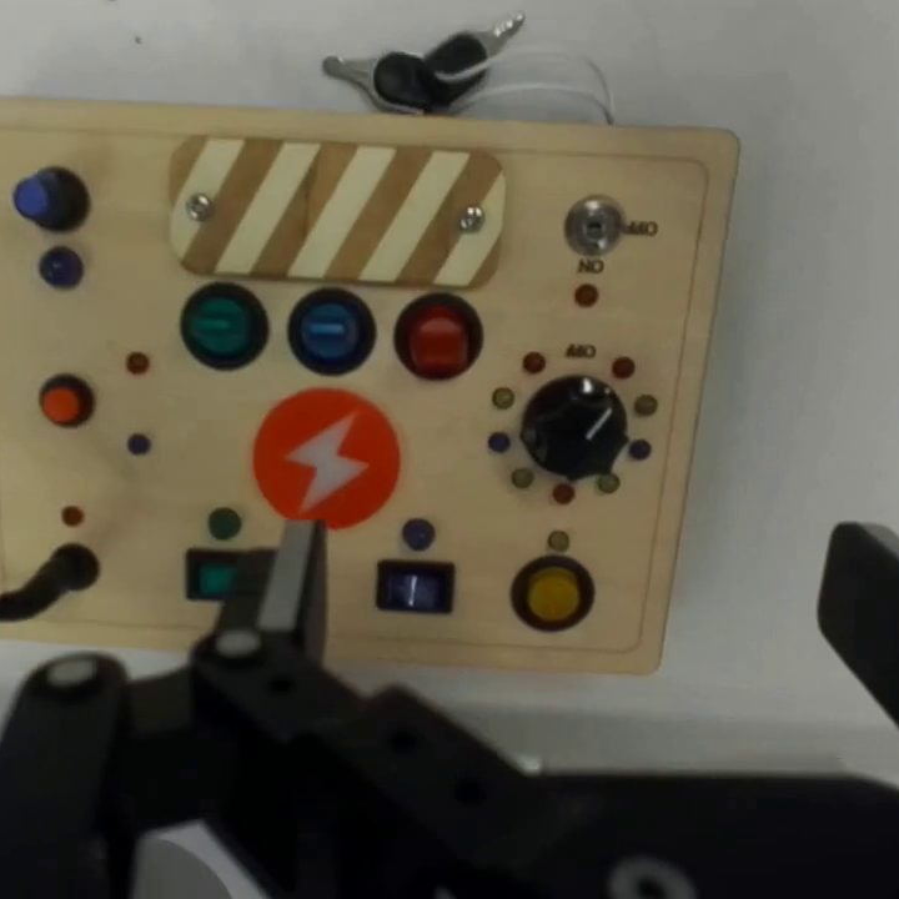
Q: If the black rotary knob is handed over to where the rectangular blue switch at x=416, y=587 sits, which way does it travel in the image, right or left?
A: left
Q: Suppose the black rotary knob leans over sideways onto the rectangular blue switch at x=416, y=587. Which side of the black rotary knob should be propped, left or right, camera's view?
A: left
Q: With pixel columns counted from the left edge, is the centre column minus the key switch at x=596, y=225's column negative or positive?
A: negative
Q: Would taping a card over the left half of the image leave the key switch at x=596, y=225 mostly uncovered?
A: yes
